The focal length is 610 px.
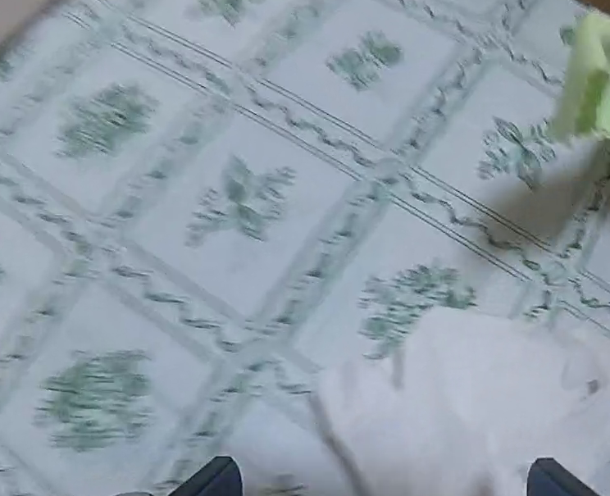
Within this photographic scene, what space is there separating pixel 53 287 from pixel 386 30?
7.92 inches

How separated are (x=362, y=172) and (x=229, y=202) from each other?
5.9 cm

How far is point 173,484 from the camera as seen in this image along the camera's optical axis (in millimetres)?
214

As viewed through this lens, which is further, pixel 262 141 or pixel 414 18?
pixel 414 18

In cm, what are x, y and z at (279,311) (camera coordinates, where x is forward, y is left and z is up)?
(24.1, 1.0, -2.5)

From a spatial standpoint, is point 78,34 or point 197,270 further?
point 78,34

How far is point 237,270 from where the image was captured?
24.8 centimetres

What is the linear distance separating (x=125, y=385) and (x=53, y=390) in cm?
3.1

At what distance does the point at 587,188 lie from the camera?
0.866ft

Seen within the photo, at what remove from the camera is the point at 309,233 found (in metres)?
0.255

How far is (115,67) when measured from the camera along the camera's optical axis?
0.959 feet

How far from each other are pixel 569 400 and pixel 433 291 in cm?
7.1

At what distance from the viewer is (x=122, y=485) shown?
213 mm

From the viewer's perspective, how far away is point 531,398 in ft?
0.720

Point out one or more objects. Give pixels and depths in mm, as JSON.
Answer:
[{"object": "white cloth", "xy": [467, 390], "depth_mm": 223}]

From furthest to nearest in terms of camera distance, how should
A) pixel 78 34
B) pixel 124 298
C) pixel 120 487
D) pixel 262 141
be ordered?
1. pixel 78 34
2. pixel 262 141
3. pixel 124 298
4. pixel 120 487

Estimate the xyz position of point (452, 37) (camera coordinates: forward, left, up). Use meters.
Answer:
(0.299, -0.073, 0.111)

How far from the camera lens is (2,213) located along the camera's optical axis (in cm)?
26.0
